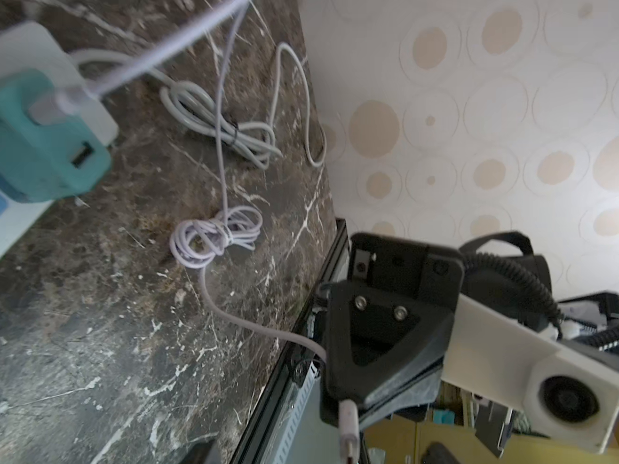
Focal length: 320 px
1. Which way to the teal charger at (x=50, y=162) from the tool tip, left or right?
Left
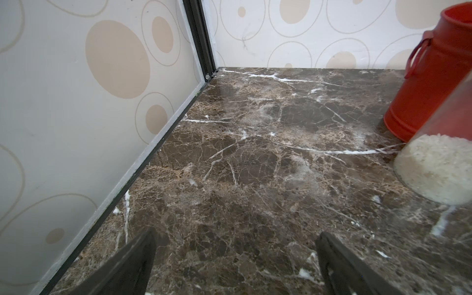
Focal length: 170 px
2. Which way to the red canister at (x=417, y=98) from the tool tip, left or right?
Right
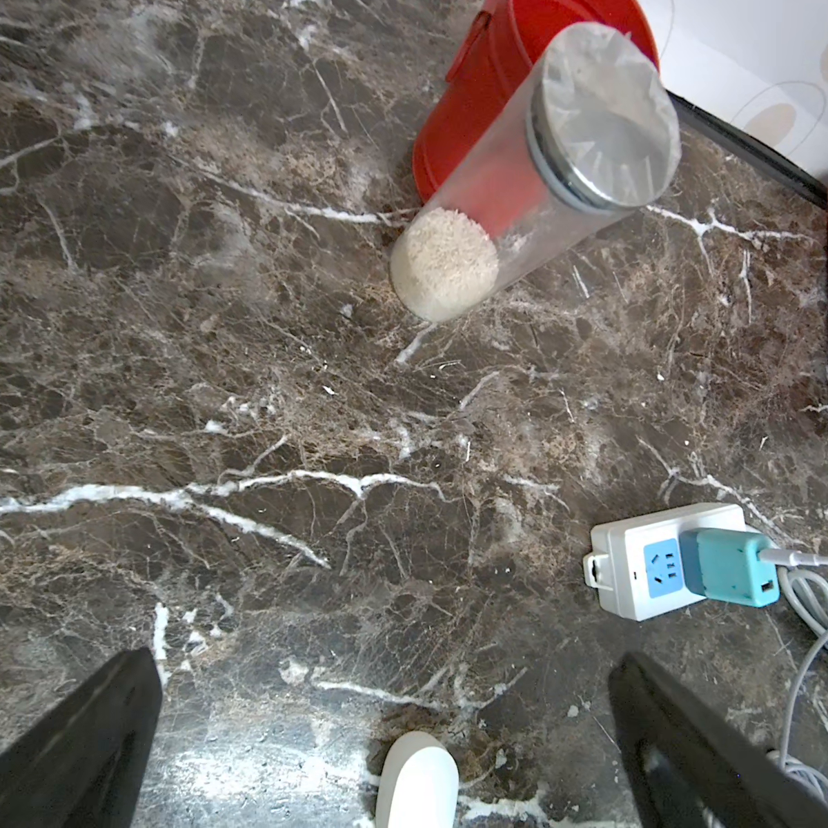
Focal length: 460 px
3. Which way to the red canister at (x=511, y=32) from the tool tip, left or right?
Right
